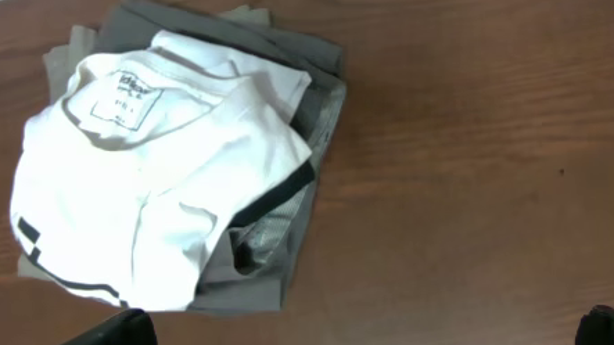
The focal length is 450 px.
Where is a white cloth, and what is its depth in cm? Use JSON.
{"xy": [162, 144], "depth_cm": 32.2}
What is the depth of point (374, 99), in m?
0.481
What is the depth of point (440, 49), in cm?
49.1
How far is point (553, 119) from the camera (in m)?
0.460
